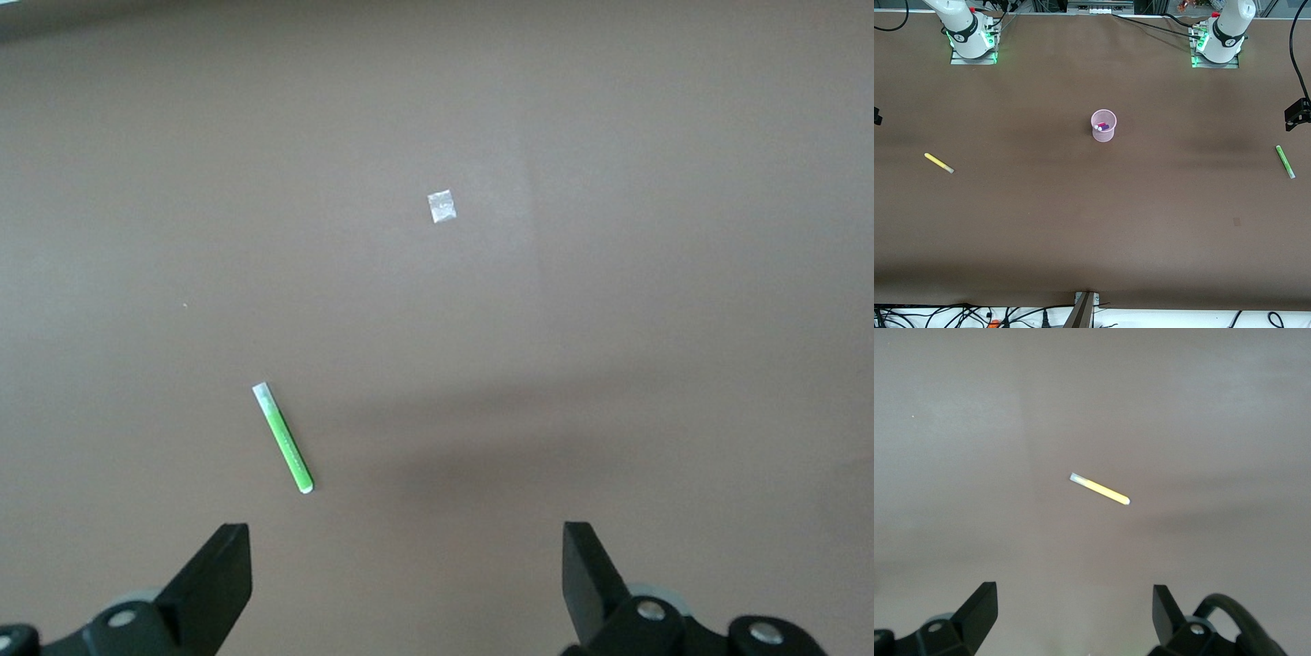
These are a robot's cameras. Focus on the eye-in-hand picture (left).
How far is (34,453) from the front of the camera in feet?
2.02

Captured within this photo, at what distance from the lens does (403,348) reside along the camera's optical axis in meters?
0.57

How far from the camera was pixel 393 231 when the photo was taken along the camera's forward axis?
555 mm

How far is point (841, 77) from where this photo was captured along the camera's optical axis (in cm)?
50.4

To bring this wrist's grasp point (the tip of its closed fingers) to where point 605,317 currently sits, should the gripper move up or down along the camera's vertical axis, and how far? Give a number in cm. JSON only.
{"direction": "up", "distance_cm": 7.9}

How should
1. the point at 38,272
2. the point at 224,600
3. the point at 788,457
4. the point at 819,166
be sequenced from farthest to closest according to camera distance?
1. the point at 38,272
2. the point at 788,457
3. the point at 819,166
4. the point at 224,600

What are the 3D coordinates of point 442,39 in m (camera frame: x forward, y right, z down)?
(0.530, 0.001, -0.296)

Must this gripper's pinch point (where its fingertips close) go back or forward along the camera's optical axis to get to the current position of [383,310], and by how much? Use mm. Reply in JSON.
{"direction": "forward", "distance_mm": 401}

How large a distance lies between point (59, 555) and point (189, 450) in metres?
0.22

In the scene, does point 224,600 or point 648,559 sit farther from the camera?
point 648,559

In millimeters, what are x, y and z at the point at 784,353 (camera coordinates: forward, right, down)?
(537, 351, 20)

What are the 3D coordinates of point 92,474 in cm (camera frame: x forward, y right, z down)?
(61.4, -40.9, 16.5)

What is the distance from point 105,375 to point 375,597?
1.309 ft

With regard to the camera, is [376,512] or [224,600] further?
[376,512]

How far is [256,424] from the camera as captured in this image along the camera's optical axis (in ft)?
1.94

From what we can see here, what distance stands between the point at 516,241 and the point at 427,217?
9.5 centimetres

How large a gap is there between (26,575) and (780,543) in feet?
2.85

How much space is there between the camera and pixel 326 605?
0.61m

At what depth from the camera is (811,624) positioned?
0.56 meters

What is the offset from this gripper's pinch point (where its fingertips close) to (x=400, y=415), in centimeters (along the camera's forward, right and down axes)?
(41.2, -3.4, 2.7)

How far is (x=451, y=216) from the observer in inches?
21.61

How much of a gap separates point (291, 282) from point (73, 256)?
0.25 meters

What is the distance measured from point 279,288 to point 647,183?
39.7 centimetres

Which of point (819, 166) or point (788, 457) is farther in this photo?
point (788, 457)

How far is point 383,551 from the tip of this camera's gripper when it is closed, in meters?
0.47

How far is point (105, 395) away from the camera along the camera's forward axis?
60.2cm

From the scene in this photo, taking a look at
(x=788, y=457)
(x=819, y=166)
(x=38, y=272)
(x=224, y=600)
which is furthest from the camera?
(x=38, y=272)
